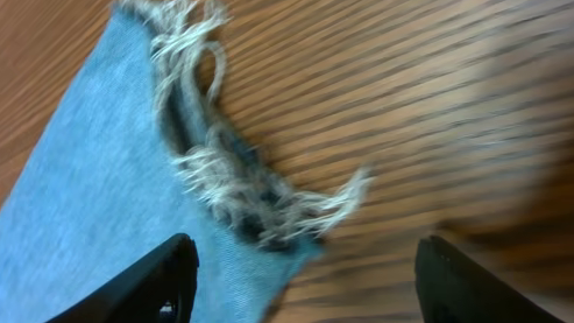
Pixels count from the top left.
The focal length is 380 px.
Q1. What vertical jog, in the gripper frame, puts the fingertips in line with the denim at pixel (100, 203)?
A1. 52 millimetres down

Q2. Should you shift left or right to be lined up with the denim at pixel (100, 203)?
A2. left

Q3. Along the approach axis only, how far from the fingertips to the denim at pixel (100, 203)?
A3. 88 millimetres

